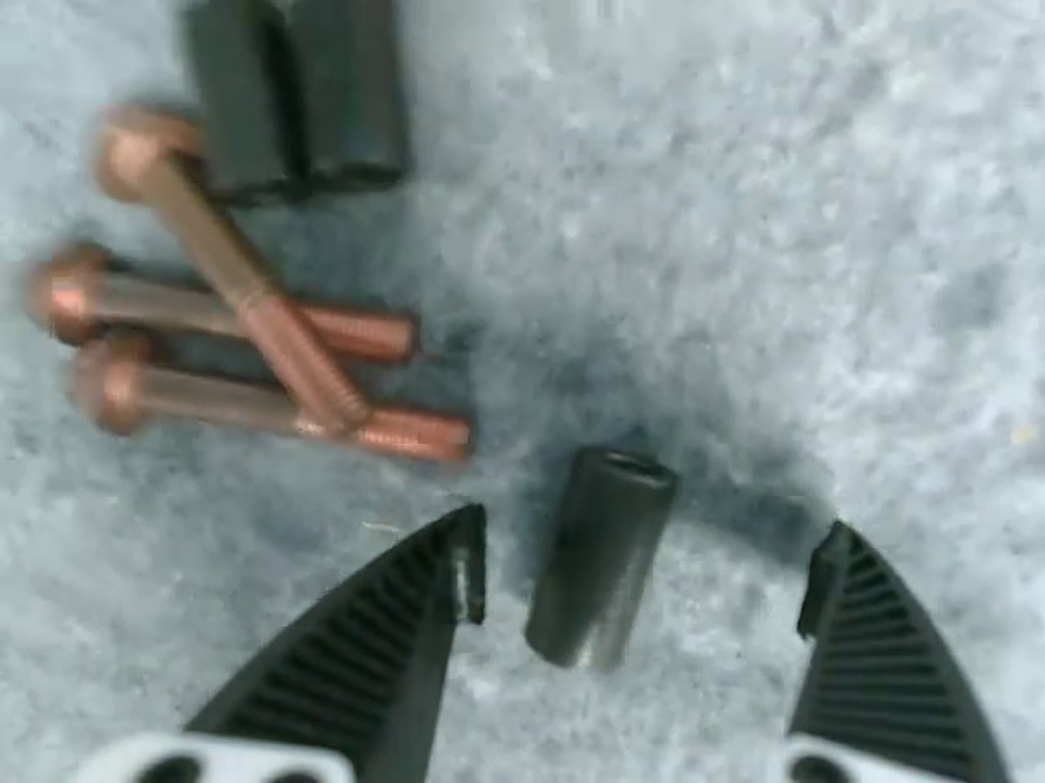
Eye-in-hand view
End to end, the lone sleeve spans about 4 cm.
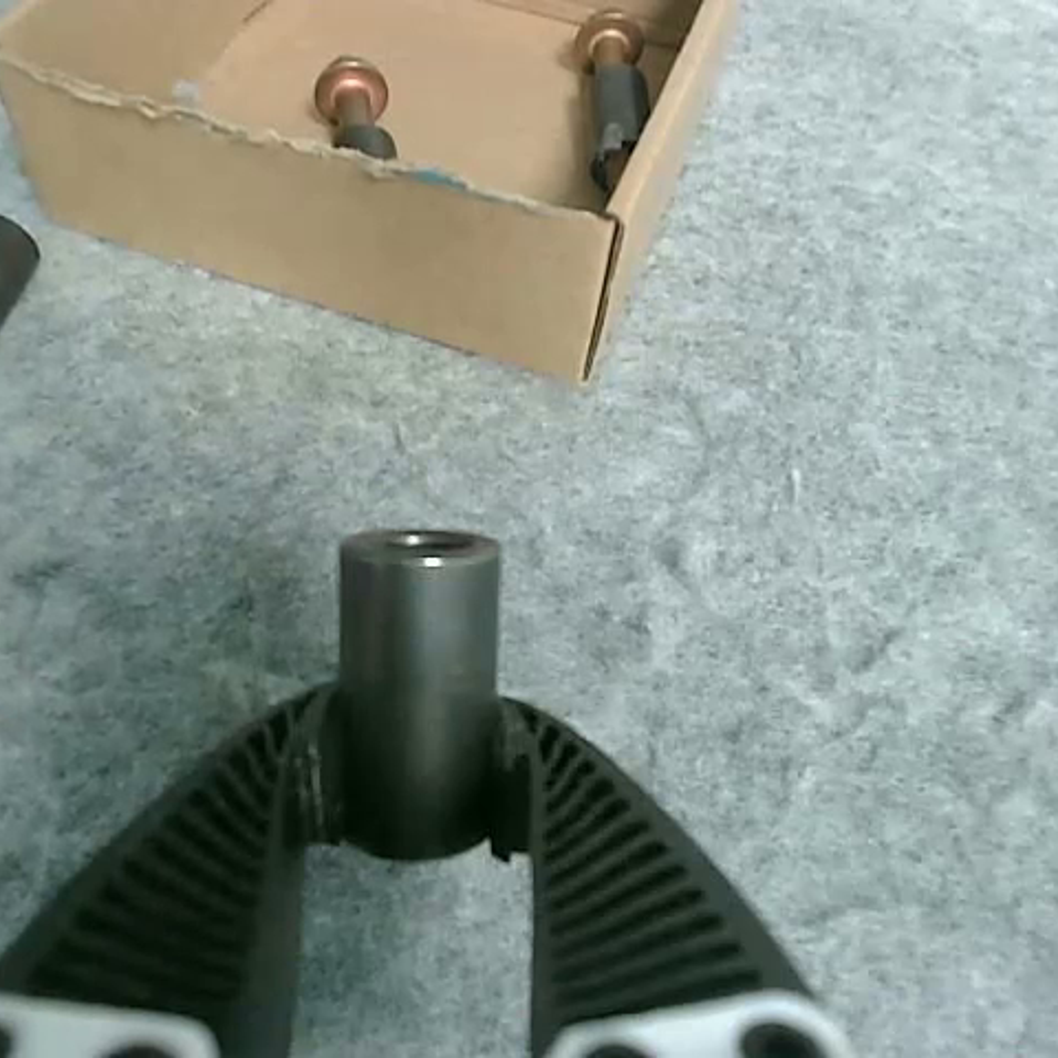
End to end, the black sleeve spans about 4 cm.
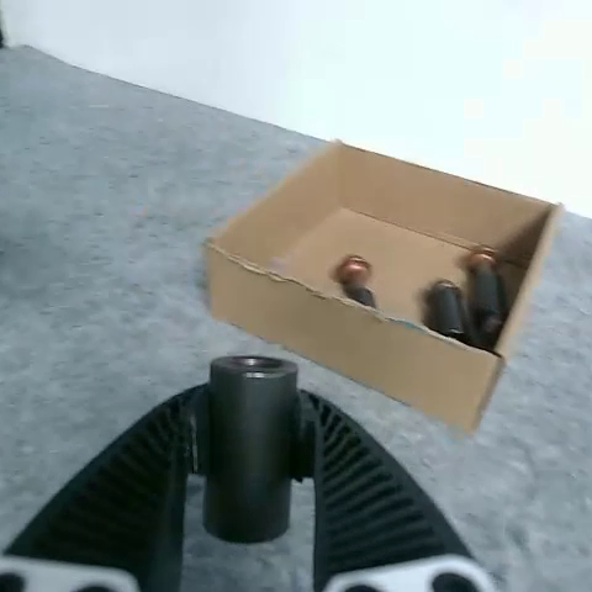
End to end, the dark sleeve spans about 4 cm.
